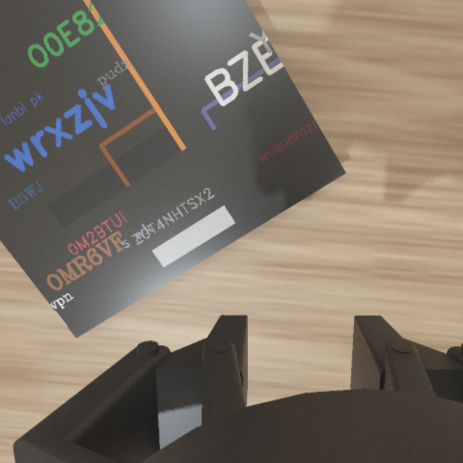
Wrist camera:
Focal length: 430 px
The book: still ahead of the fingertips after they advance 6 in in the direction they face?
no

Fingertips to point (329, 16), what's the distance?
5.1 in

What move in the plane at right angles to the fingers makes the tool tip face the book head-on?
left by 2.5 in, up by 2.2 in

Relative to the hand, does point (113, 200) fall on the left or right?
left

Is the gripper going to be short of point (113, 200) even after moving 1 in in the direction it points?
yes

